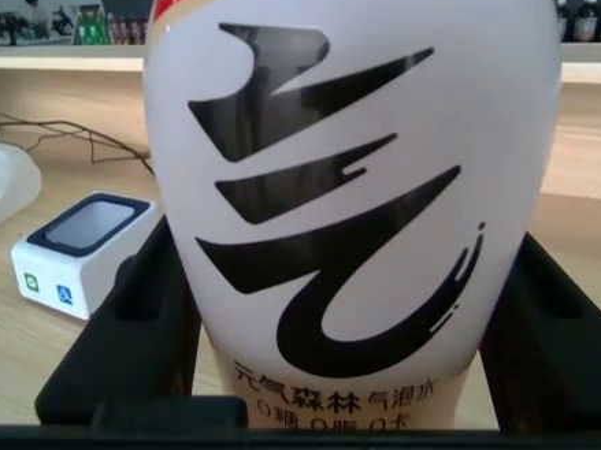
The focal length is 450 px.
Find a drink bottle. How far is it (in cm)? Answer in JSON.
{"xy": [351, 106], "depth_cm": 6.0}
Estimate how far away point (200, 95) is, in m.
0.065
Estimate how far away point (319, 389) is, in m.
0.081
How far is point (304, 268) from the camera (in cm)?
7.0
